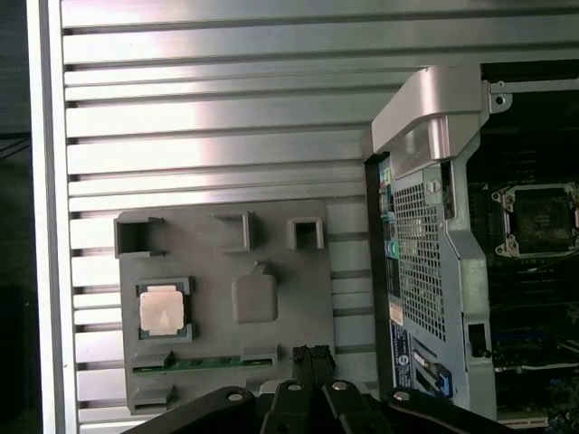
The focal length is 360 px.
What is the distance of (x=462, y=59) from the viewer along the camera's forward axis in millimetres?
390

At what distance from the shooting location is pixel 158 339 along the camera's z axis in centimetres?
35.7

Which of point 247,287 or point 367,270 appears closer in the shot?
point 247,287

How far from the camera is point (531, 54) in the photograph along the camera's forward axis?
0.392m

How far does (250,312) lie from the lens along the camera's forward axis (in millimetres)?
234

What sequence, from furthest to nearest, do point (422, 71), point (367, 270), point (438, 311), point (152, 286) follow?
point (367, 270), point (152, 286), point (438, 311), point (422, 71)

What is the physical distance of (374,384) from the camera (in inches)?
14.84

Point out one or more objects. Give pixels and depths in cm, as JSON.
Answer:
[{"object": "holder", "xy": [209, 272], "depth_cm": 37.3}, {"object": "cpu", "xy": [164, 312], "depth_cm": 35.5}, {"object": "bare processor socket", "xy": [536, 216], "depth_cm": 36.5}]

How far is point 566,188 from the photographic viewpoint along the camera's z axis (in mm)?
366

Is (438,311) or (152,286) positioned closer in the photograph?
(438,311)

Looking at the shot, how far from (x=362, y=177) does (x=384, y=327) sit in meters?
0.157

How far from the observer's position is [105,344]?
0.374 meters

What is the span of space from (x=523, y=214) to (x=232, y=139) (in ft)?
1.021

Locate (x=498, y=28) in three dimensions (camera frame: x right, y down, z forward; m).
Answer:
(0.232, -0.213, 0.392)

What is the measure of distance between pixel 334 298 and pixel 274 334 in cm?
7.3

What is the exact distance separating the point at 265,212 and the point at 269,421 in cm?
29.6

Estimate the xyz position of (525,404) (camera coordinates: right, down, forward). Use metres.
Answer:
(0.241, 0.187, 0.360)

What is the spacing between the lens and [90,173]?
0.381m
